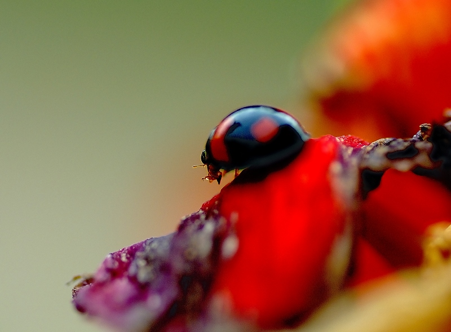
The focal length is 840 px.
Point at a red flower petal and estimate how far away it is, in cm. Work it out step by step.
Location: (284, 239)
Endpoints: (257, 322), (322, 137)
Span in the image = sqrt((322 - 257)^2 + (322 - 137)^2) = 196 px
True span: about 1.1 cm
Distance from the camera = focal length * true span / span in the image = 840 * 1.1 / 196 = 4.7 cm
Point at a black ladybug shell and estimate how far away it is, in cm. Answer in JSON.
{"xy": [254, 139], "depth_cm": 4.8}
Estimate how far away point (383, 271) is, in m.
0.049
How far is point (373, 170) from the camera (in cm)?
4.5
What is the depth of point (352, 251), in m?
0.045
